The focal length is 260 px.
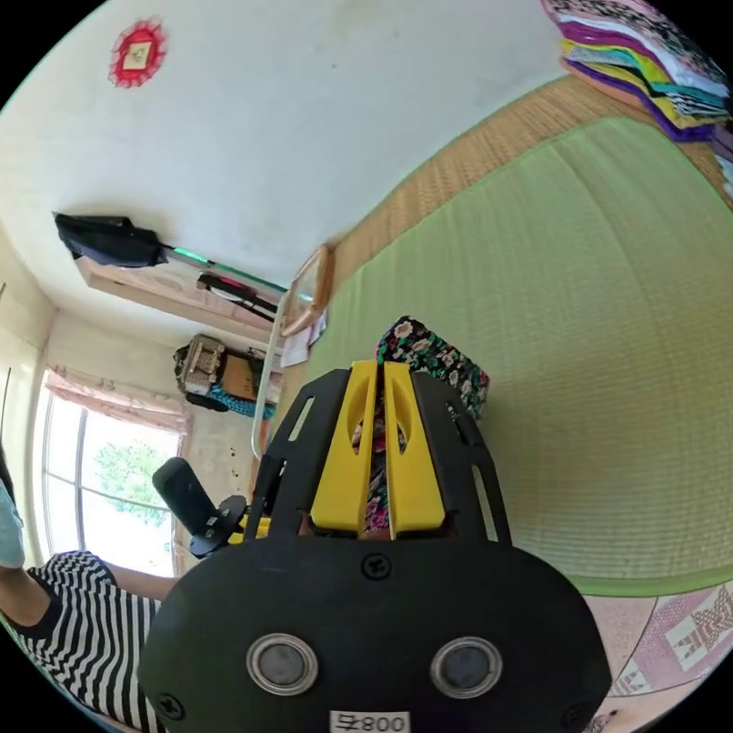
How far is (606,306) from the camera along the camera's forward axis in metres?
0.18

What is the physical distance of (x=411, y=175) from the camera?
54.6 cm

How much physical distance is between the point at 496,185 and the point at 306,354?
65.7 cm

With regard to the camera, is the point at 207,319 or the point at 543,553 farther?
the point at 207,319

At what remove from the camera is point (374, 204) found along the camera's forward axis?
65.6cm

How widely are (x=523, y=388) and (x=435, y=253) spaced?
0.951ft

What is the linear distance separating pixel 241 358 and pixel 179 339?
555 millimetres

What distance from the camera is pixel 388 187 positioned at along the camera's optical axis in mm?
597

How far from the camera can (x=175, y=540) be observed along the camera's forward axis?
1613 millimetres

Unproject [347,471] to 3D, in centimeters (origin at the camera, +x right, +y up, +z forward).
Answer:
(-0.6, -3.0, 7.0)

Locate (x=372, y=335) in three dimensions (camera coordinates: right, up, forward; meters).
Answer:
(0.011, 0.064, 0.519)

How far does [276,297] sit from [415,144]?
33.78 inches

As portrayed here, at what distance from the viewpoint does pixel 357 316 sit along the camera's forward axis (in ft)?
1.93

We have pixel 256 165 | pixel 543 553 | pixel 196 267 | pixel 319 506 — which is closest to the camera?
pixel 319 506

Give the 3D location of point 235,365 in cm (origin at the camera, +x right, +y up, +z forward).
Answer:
(-101.3, 1.3, 183.4)

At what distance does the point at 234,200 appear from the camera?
2.124 ft

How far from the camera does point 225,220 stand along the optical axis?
2.382ft

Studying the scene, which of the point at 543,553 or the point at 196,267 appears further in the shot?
the point at 196,267

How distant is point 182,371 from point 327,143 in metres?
1.90

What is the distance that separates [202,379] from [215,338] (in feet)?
1.01

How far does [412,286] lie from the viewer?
44.9 centimetres

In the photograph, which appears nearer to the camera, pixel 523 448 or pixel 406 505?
pixel 406 505

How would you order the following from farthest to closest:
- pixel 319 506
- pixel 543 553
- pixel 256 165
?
1. pixel 256 165
2. pixel 543 553
3. pixel 319 506
